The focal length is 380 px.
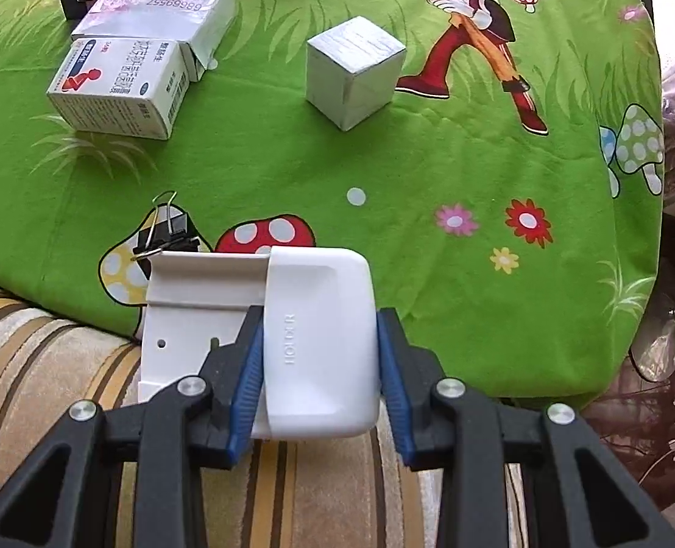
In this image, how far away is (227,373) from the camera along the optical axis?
8.8 cm

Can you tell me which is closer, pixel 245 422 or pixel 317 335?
pixel 245 422

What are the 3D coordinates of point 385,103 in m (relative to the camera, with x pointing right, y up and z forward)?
(0.028, 0.097, 0.199)

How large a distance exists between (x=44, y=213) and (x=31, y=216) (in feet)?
0.03

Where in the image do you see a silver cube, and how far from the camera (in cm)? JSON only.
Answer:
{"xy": [356, 72], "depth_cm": 15.1}

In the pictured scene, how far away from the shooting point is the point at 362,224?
0.19 meters

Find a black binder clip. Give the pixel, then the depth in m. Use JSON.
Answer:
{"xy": [169, 230], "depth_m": 0.169}

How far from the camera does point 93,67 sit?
0.453ft

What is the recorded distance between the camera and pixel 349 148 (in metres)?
0.19

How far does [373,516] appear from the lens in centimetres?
11.7

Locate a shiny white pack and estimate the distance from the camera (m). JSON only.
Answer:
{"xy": [162, 8], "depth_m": 0.154}

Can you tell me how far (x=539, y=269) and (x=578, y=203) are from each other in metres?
0.06

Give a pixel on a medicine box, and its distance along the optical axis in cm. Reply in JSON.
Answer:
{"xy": [117, 87], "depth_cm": 13.9}

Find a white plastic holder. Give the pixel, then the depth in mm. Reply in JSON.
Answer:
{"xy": [318, 333], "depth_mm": 110}

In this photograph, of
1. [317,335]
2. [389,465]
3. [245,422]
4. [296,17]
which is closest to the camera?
[245,422]

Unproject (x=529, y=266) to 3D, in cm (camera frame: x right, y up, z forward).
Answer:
(11.0, 0.1, 19.5)

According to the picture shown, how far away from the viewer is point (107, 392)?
122mm

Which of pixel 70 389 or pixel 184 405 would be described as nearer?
pixel 184 405

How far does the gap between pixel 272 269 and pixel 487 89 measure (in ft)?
0.67

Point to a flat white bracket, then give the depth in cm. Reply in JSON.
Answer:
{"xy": [190, 309], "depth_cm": 13.2}

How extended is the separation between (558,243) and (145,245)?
0.765 feet

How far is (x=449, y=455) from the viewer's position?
0.07m

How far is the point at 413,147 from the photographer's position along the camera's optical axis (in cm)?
19.9
